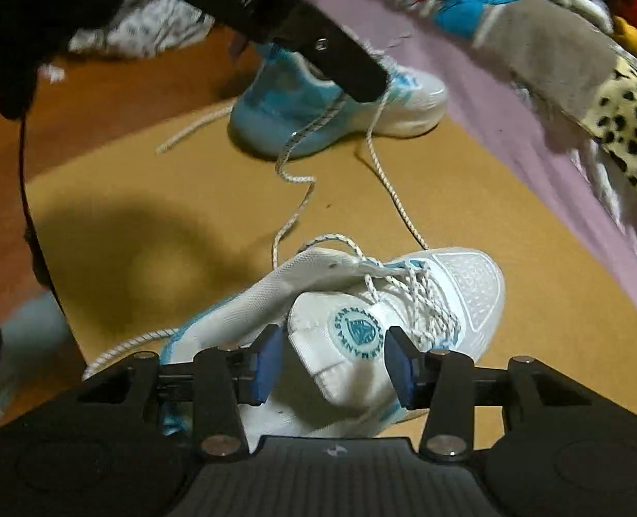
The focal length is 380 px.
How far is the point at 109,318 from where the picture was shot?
0.250 metres

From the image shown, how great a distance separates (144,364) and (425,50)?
59.4 centimetres

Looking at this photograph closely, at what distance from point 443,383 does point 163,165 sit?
0.331 metres

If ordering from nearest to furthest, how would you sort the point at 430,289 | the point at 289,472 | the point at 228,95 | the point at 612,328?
the point at 289,472
the point at 430,289
the point at 612,328
the point at 228,95

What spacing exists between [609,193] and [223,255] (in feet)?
1.672

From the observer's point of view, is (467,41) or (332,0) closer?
(467,41)

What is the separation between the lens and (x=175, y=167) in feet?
1.109

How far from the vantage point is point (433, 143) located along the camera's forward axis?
1.451ft

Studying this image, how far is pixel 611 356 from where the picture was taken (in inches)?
12.93

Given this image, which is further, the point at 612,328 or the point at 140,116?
the point at 140,116

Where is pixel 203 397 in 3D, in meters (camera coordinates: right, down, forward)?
(-0.024, 0.029, 0.073)

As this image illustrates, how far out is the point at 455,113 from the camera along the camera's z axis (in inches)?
20.43

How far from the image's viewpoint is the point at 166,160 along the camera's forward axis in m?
0.340

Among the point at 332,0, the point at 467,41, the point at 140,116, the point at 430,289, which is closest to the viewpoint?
the point at 430,289

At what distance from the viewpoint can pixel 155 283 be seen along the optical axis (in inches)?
10.76

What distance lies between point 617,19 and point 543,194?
0.452 m

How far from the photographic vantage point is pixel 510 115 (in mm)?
472

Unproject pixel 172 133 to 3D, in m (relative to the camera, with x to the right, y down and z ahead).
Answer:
(-0.151, -0.127, 0.360)

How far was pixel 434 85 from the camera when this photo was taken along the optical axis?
0.423 metres

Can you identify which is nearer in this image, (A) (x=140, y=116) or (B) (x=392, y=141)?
(B) (x=392, y=141)

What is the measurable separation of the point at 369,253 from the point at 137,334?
200mm

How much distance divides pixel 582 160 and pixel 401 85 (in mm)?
295

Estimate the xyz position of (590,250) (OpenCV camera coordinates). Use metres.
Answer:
(0.385, -0.008, 0.445)
